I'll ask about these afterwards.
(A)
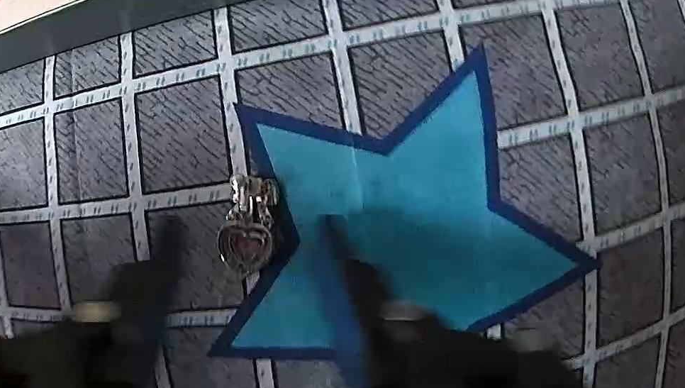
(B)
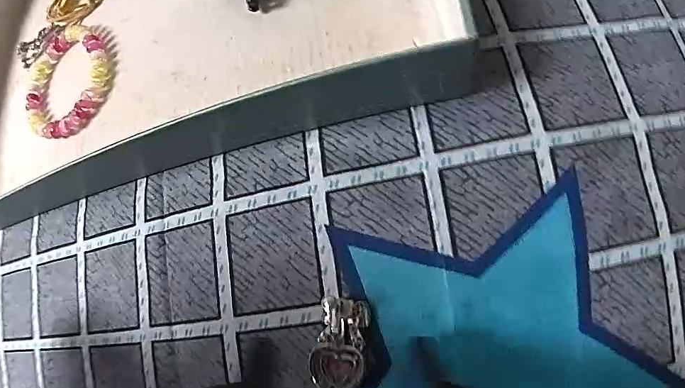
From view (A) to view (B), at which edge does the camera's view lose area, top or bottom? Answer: Bottom
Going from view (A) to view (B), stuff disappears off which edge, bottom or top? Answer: Bottom
